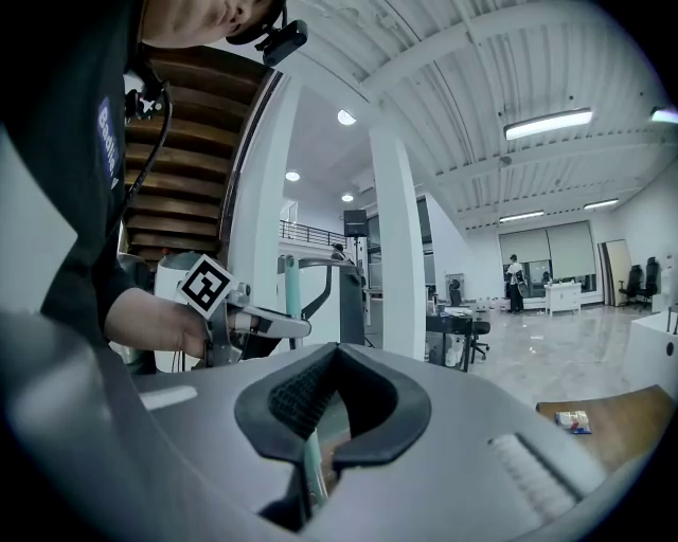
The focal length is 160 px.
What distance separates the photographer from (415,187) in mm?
6249

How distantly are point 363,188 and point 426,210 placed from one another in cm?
291.1

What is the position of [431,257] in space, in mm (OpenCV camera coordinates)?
(3795, -271, 6158)

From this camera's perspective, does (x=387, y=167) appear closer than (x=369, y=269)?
Yes

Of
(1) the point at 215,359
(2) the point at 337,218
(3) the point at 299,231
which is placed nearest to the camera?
(1) the point at 215,359

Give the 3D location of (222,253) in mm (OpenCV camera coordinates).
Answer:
(-1624, -148, 1911)

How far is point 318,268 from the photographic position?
1.045 m

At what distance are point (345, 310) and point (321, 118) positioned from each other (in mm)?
4746

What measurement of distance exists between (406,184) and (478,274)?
5610 millimetres

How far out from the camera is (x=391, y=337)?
3.431 feet

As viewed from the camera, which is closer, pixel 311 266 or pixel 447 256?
pixel 311 266

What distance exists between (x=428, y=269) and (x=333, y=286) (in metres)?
6.368

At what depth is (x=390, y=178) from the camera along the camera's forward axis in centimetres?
112.6

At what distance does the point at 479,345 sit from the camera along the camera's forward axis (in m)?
1.936

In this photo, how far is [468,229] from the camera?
482.6 cm

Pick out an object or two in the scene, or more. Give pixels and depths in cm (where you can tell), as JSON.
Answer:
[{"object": "mop", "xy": [309, 471]}, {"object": "pole", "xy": [291, 287], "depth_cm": 24.9}]

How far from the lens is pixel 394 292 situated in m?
1.060

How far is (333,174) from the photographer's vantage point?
5841 mm
